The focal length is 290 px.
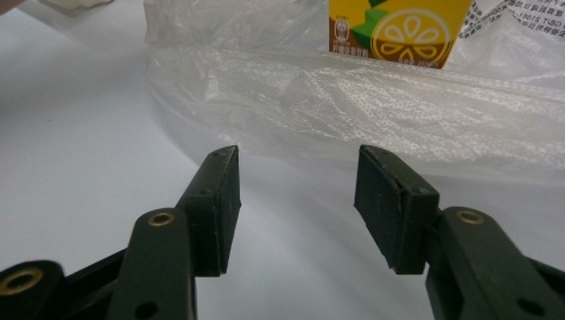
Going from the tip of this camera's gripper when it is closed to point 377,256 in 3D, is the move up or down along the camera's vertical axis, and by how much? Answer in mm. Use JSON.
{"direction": "down", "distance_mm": 36}

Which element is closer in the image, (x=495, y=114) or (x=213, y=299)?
(x=495, y=114)

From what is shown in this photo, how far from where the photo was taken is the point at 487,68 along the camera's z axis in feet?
0.535

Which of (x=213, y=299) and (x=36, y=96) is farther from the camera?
(x=36, y=96)

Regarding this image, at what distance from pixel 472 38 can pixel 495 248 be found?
0.172 m

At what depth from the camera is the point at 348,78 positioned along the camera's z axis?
114 mm

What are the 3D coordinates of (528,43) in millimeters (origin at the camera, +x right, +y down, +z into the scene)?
(138, -65, 161)

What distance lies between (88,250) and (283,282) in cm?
10.8

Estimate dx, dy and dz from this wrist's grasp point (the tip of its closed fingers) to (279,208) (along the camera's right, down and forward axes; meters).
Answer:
(-0.010, 0.018, 0.036)

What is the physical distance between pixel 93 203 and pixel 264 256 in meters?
0.110

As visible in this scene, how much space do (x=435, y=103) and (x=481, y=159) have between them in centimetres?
2.5

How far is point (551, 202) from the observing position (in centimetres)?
12.7

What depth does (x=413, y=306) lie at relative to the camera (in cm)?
11.6

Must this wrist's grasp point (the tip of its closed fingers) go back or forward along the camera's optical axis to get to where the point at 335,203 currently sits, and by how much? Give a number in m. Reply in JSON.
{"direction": "forward", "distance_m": 0.032}

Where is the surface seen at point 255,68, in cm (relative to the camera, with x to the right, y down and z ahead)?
(-1.2, -3.9, 12.5)

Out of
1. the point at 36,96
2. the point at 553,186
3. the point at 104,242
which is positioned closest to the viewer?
the point at 553,186

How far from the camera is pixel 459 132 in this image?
0.340ft

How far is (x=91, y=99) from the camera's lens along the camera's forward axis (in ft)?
0.724

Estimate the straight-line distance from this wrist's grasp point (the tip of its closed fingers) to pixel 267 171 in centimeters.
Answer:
5.1

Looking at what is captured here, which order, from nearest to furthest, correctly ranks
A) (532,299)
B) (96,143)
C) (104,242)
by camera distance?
(532,299) < (104,242) < (96,143)

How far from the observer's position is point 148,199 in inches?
6.50

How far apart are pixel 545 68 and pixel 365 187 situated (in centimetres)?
14.4

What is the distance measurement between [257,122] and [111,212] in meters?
0.109

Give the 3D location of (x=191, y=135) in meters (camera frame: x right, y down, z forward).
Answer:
(-0.058, -0.016, 0.184)

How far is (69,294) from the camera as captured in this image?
5.9 cm

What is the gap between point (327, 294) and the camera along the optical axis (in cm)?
12.4

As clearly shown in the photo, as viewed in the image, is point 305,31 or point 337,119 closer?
point 337,119
